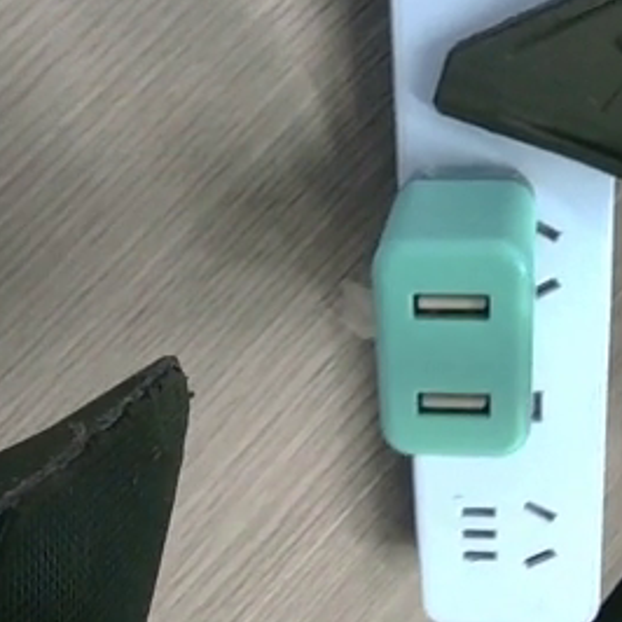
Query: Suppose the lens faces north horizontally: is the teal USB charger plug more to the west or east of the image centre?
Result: east
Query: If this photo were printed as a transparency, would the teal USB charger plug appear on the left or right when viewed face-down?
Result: left
